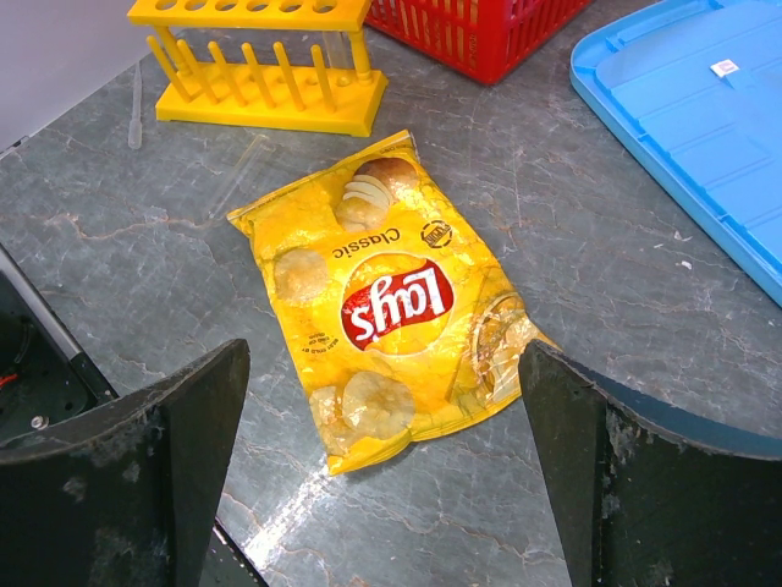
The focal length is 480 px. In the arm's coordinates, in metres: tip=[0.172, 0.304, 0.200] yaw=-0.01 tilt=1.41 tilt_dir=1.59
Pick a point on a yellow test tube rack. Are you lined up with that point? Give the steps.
Yellow test tube rack: pixel (315, 97)
Going straight down, the gripper lands at: (428, 464)
Gap right in the image ≈ -0.090 m
Gap up in the image ≈ 0.342 m
Image right, in the arm's axes = (cos(yaw), sin(yaw)) = (cos(-0.01), sin(-0.01)) = (1.000, -0.010)
Image up, in the arm's axes = (-sin(yaw), cos(yaw)) = (0.010, 1.000)
Move = gap right * image right + gap up * image up = -0.090 * (1.000, -0.010) + 0.342 * (0.010, 1.000) = (-0.087, 0.343) m
Target = tip + move = (0.172, 0.304) + (-0.087, 0.343) = (0.085, 0.647) m
Distance to move = sqrt((-0.087)^2 + 0.343^2) = 0.354 m
Lined up (within 0.02 m)? 0.354 >= 0.02, so no
